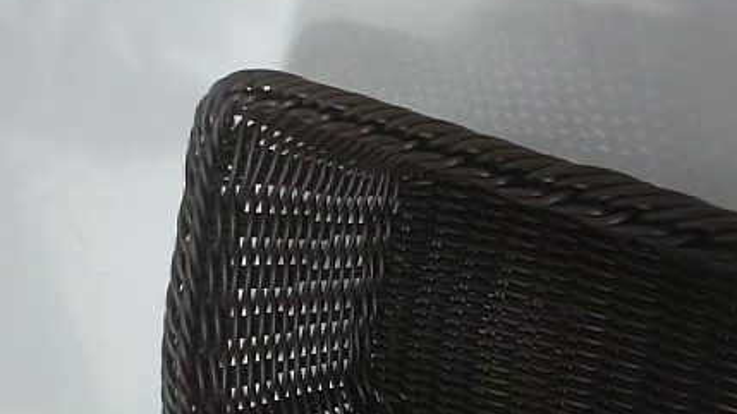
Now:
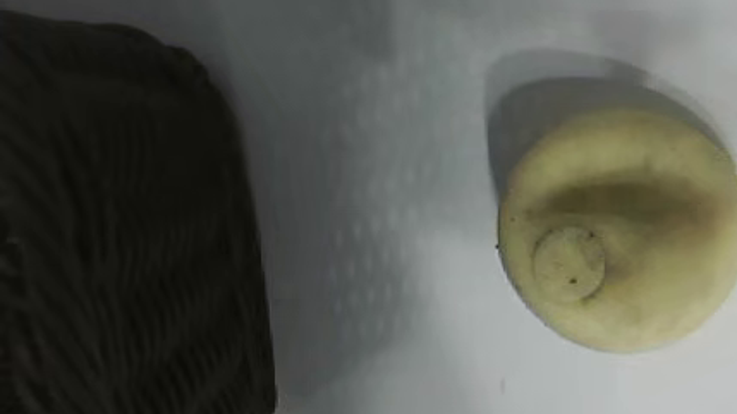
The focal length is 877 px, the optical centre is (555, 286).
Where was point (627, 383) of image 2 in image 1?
out of view
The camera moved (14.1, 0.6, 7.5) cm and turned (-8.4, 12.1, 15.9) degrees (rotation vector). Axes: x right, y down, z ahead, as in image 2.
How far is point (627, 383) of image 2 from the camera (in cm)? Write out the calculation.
Match in image 1: out of view, so can't triangulate
Depth ≈ 23.5 cm
